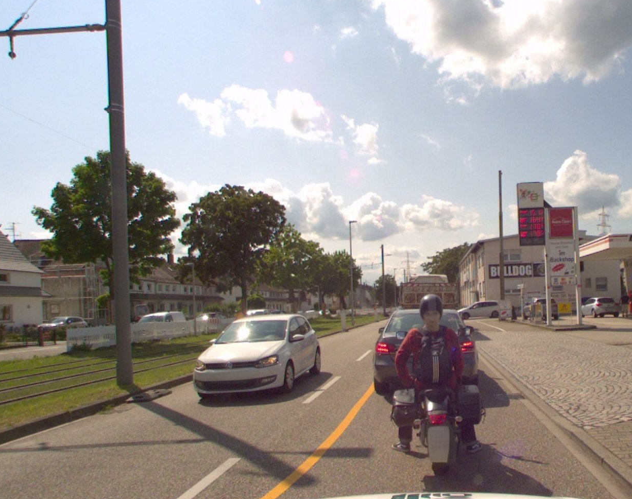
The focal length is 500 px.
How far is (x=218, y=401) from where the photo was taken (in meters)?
8.95

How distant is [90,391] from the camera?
36.0 feet

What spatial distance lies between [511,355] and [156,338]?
71.2 feet

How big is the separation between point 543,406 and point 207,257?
128 feet

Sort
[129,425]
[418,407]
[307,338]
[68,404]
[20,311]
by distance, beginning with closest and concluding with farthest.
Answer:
[418,407] → [129,425] → [68,404] → [307,338] → [20,311]

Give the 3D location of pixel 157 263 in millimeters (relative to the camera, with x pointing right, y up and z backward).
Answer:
(-8248, -885, -29991)

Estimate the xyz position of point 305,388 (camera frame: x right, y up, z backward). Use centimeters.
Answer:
(-15, -262, -962)

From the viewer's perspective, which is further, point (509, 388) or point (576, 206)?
point (576, 206)

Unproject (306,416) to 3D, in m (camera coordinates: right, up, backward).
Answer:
(-0.10, -2.32, -7.04)

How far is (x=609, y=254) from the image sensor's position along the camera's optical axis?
29702 millimetres

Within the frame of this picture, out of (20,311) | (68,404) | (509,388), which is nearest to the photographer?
(509,388)

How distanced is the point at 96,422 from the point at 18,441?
96cm

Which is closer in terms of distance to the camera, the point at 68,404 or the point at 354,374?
the point at 68,404

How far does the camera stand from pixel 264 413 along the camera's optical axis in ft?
24.9

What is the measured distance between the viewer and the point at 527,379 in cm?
889

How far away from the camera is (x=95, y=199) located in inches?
1046

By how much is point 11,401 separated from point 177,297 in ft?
203

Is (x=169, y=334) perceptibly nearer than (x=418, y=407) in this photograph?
No

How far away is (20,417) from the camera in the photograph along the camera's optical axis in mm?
8334

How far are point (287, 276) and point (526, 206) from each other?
35.5m

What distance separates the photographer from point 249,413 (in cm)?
755

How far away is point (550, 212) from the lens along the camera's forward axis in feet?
78.2

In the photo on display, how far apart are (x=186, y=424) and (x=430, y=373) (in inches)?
167
